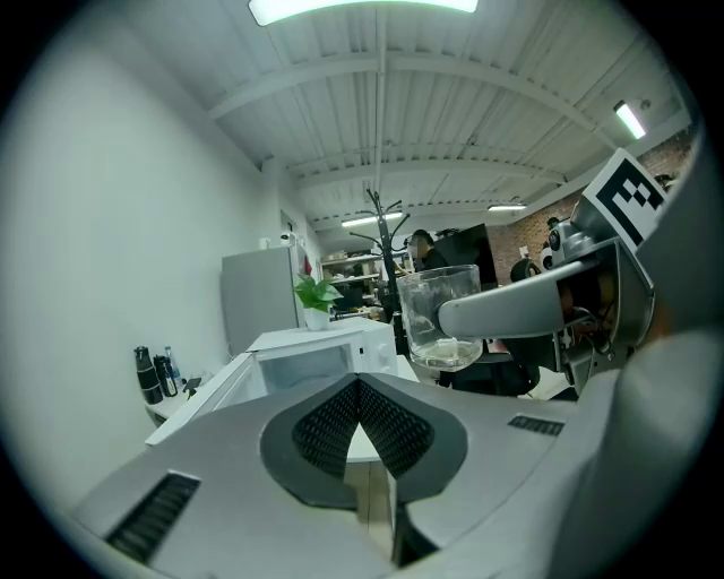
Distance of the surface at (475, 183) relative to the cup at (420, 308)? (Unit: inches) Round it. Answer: 159 in.
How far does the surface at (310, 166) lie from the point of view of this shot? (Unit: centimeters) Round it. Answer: 202 cm.
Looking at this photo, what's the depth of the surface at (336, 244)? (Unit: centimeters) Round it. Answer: 402 cm.
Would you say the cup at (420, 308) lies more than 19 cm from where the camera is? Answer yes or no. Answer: No.
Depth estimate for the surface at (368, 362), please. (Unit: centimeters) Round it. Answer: 52 cm.
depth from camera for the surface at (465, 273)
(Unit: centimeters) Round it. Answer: 12 cm.
